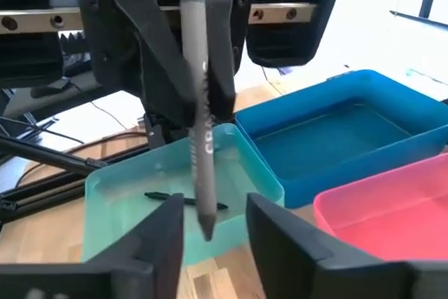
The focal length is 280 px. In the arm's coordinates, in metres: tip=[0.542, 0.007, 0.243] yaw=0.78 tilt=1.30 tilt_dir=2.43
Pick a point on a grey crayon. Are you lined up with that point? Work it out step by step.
Grey crayon: at (202, 130)
Where the gripper would land if lowered straight down: (219, 204)
Offset right in the image ≈ 0.001 m
Offset up in the image ≈ 0.005 m
Image right, in the arm's axes = (cos(yaw), sin(yaw)) = (cos(0.78), sin(0.78)) = (0.711, 0.703)
Image up, in the arm's axes = (-sin(yaw), cos(yaw)) = (-0.703, 0.711)
Move = offset right * image right + offset up * image up = 0.001 * (0.711, 0.703) + 0.005 * (-0.703, 0.711) = (-0.003, 0.004) m
Goal = tip + move = (0.542, 0.007) + (-0.003, 0.004) = (0.539, 0.011) m
Distance to move = sqrt((-0.003)^2 + 0.004^2) = 0.005 m
Lined up (within 0.02 m)? 0.005 < 0.02, so yes
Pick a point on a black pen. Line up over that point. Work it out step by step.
Black pen: at (157, 195)
Where the gripper would land if lowered straight down: (219, 204)
Offset right in the image ≈ -0.129 m
Offset up in the image ≈ 0.259 m
Image right, in the arm's axes = (cos(yaw), sin(yaw)) = (cos(0.78), sin(0.78)) = (0.711, 0.703)
Image up, in the arm's axes = (-sin(yaw), cos(yaw)) = (-0.703, 0.711)
Move = offset right * image right + offset up * image up = -0.129 * (0.711, 0.703) + 0.259 * (-0.703, 0.711) = (-0.274, 0.093) m
Goal = tip + move = (0.542, 0.007) + (-0.274, 0.093) = (0.268, 0.100) m
Distance to move = sqrt((-0.274)^2 + 0.093^2) = 0.289 m
Lined up to begin with (within 0.02 m)? 0.289 >= 0.02, so no
